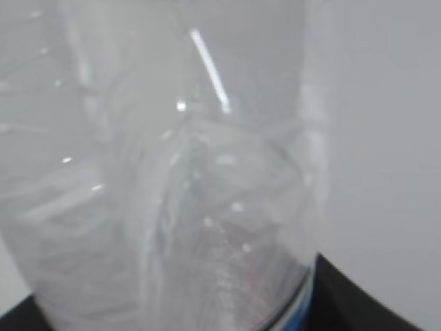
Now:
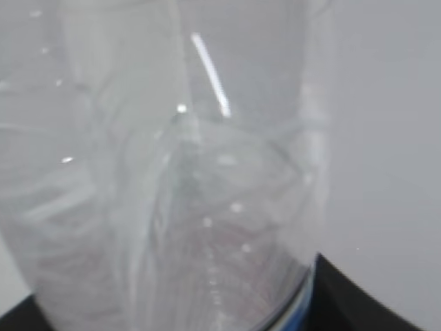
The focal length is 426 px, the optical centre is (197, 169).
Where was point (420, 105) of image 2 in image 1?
[423, 101]
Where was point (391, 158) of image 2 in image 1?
[394, 155]
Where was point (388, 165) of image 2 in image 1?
[391, 162]
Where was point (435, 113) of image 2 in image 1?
[438, 109]
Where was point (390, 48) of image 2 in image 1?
[391, 44]
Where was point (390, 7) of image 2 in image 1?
[391, 3]
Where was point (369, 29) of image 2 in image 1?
[369, 25]
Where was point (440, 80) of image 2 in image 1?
out of view
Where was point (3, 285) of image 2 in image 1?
[7, 288]
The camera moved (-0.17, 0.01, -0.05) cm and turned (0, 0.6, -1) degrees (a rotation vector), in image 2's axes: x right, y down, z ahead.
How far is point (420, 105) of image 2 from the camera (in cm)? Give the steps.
In image 1: (423, 101)
Lens distortion: small
With the camera's turn undone = (423, 101) rotated by (0, -0.6, 1) degrees = (418, 105)
Parallax in x = 418 - 420 = -2 px, too small to triangulate
Depth: about 26.8 cm
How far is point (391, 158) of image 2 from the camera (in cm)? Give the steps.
In image 1: (394, 155)
Lens distortion: small
With the camera's turn undone = (394, 155) rotated by (0, -0.6, 1) degrees = (389, 158)
Parallax in x = 389 - 391 = -2 px, too small to triangulate
Depth: about 26.6 cm
